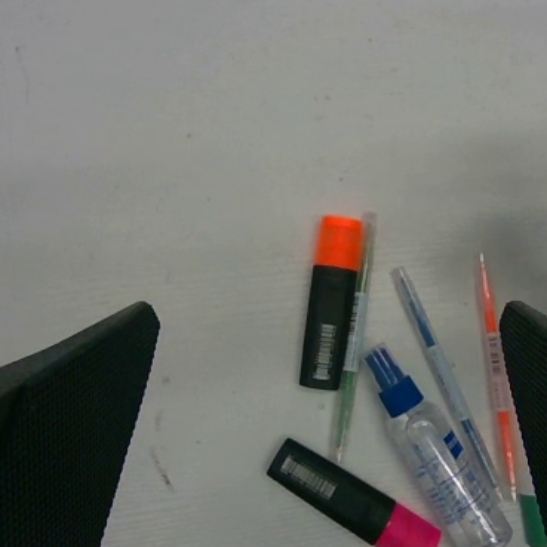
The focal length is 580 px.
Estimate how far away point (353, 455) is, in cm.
33.9
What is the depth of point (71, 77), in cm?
36.6
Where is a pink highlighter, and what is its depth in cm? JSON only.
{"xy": [352, 501], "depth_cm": 31.7}
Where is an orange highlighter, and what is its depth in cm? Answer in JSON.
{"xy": [337, 304], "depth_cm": 34.1}
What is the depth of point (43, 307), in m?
0.333
